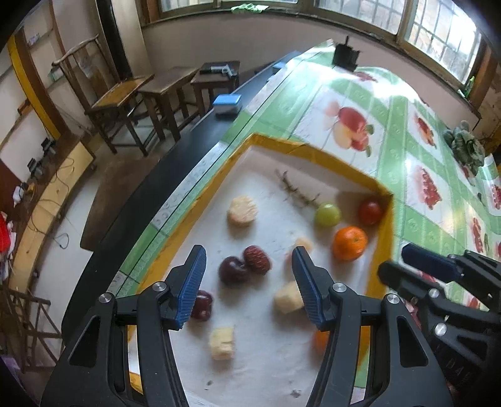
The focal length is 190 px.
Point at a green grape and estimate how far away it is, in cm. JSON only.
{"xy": [327, 214], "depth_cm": 18.4}
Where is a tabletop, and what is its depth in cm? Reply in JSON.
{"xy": [391, 119], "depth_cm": 27.3}
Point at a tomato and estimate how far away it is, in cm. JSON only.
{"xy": [370, 212], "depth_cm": 18.4}
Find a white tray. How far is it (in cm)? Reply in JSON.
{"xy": [266, 163], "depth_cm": 22.9}
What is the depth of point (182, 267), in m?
0.09
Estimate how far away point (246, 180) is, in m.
0.22
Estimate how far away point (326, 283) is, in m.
0.08
